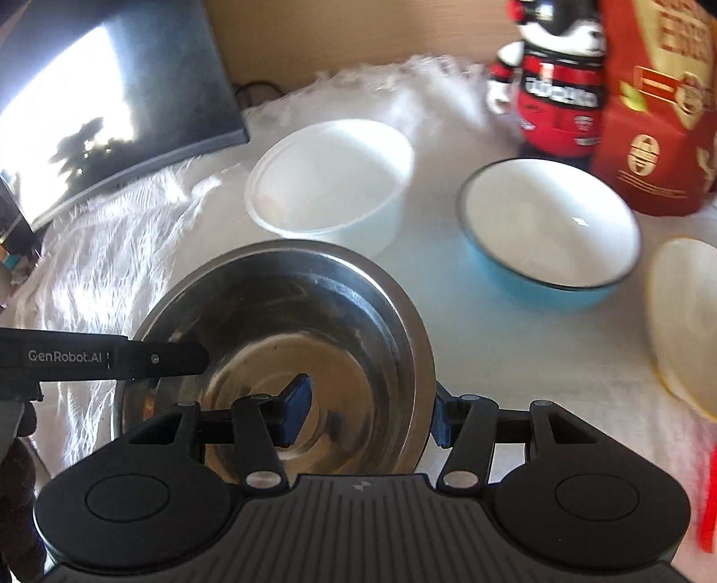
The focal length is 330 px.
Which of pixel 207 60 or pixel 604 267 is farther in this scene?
pixel 207 60

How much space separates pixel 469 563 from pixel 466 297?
0.790 feet

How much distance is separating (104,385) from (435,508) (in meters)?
0.38

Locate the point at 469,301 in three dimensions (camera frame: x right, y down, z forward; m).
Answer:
(0.085, -0.001, 0.262)

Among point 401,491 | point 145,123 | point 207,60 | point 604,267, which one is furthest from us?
point 145,123

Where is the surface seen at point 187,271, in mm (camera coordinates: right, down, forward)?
(-180, -31, 312)

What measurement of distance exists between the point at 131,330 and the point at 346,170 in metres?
0.29

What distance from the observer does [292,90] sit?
0.41 meters

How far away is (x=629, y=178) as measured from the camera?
252mm

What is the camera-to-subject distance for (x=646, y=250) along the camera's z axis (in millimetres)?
245

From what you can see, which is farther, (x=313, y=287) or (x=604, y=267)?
(x=604, y=267)

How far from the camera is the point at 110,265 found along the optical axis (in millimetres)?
357

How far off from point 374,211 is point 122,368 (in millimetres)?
190

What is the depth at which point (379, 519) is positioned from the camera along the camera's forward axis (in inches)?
1.89

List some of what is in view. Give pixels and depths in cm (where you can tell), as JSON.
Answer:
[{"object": "white plastic bowl", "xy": [332, 180], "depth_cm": 34.5}, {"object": "cream dish", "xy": [686, 314]}, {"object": "dark monitor", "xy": [112, 103], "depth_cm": 31.0}, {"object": "red box", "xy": [659, 103]}]

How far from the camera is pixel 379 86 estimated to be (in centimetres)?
34.1

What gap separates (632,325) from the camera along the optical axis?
21.2cm

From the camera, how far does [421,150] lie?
1.133 ft
